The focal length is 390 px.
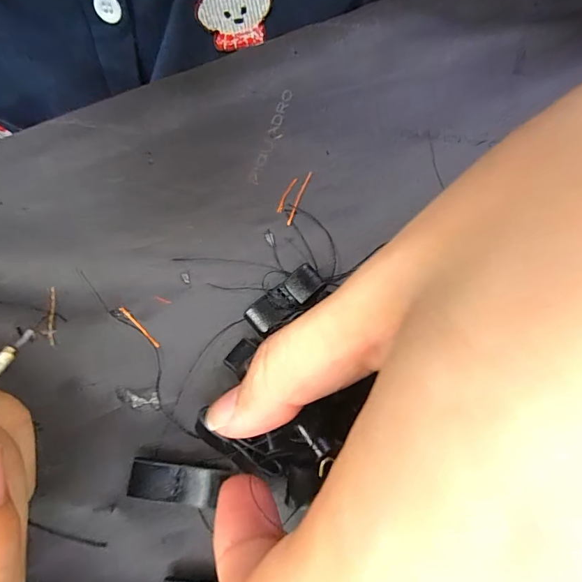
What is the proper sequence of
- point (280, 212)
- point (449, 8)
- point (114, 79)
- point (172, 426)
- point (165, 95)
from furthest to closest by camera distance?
point (114, 79)
point (449, 8)
point (165, 95)
point (280, 212)
point (172, 426)

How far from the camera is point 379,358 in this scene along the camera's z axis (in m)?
0.07

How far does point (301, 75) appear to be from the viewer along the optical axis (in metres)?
0.17

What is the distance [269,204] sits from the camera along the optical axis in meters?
0.15

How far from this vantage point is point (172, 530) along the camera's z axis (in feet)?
0.35

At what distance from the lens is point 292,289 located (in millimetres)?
130

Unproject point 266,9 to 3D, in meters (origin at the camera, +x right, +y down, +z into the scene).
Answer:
(-0.011, -0.130, 0.185)

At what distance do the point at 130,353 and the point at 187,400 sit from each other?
0.98 inches

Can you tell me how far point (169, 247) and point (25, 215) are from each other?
0.06m

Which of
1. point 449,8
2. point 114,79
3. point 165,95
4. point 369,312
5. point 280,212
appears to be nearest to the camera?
point 369,312

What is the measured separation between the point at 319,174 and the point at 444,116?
6.0 cm

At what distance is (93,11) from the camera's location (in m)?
0.19

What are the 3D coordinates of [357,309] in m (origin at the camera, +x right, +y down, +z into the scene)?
(0.012, 0.003, 0.071)

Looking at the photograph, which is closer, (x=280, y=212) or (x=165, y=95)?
(x=280, y=212)

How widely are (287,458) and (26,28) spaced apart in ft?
0.74

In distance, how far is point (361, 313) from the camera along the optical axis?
2.78 inches

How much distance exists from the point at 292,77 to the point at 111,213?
0.10 m

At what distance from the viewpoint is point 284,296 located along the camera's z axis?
0.422 feet

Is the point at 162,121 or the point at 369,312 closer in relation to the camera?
the point at 369,312

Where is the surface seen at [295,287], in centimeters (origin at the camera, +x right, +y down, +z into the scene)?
(0.2, -0.1, 13.0)

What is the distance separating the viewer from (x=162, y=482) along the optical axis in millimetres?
109

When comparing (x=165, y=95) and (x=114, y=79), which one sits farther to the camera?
(x=114, y=79)
